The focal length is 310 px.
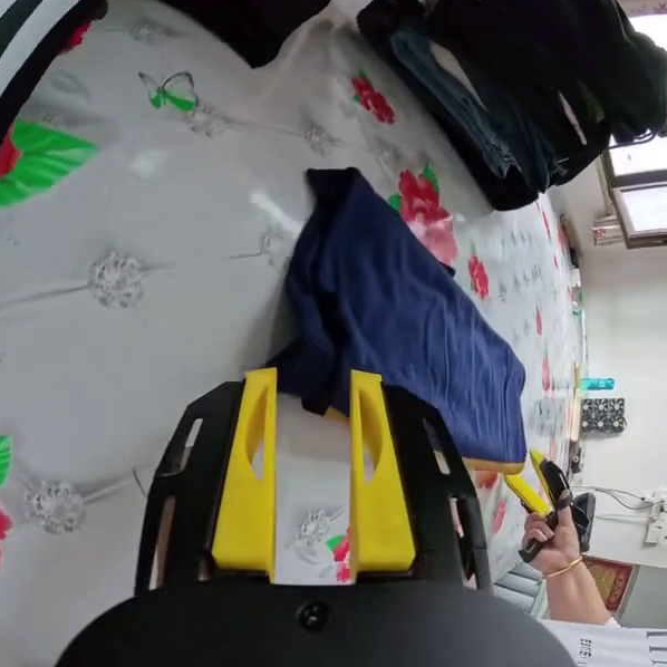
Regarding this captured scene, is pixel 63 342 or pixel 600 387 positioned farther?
pixel 600 387

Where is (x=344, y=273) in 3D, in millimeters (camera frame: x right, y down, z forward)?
(10, -57, 296)

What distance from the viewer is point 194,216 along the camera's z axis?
0.22 m

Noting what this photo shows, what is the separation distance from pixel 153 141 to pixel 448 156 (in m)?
0.57

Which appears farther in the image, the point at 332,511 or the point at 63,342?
the point at 332,511

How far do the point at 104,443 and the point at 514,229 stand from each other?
3.468 ft

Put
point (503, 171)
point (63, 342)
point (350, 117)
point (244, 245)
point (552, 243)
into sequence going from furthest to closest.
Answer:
point (552, 243) → point (503, 171) → point (350, 117) → point (244, 245) → point (63, 342)

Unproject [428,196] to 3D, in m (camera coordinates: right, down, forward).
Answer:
(0.154, -0.224, 0.476)

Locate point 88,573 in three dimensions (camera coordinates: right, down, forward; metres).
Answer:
(-0.164, 0.155, 0.127)

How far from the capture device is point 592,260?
2.16m

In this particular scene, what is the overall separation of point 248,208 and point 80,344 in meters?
0.17

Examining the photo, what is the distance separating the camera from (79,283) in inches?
6.32

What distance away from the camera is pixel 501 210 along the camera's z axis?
2.293 feet

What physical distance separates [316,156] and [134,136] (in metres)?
0.19

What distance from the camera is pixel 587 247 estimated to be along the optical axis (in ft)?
7.03

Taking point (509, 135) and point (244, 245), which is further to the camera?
point (509, 135)

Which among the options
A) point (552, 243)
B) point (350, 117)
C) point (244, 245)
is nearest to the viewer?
point (244, 245)

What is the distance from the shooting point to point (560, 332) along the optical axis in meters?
1.30

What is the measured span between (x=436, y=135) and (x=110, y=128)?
0.58 meters

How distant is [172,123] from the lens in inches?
8.25

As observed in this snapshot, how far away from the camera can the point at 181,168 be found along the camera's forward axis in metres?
0.21

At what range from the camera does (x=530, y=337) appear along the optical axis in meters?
0.83

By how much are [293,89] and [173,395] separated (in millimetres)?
352
